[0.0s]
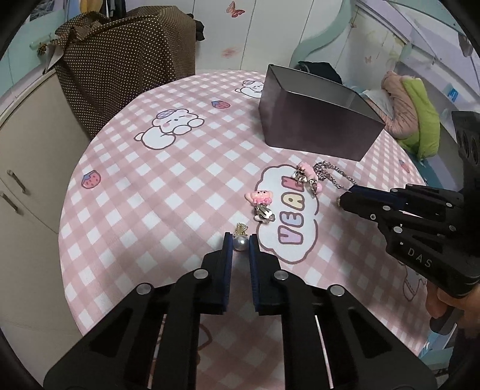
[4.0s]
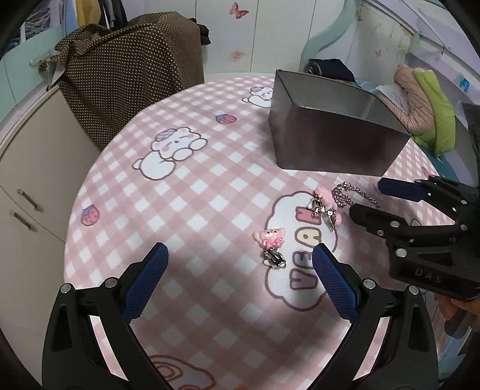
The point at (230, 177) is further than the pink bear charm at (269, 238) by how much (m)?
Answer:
0.036 meters
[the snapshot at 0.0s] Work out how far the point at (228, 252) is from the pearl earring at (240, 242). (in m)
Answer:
0.034 meters
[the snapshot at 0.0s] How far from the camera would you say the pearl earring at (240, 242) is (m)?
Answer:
0.127 meters
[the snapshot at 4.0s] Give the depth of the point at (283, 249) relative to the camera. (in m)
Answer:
0.127 meters
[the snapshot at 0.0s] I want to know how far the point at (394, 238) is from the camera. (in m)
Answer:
0.085 meters
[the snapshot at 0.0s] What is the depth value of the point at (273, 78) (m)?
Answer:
0.169 meters
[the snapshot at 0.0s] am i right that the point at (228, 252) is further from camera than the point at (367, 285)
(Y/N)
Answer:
N
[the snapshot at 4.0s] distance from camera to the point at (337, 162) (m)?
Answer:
0.161 meters
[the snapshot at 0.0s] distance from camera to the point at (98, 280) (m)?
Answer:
0.092 meters
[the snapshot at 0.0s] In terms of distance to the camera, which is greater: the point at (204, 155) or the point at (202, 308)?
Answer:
The point at (204, 155)
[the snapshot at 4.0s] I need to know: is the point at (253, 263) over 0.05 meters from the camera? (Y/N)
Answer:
Y
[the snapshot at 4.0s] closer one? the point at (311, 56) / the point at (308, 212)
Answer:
The point at (308, 212)
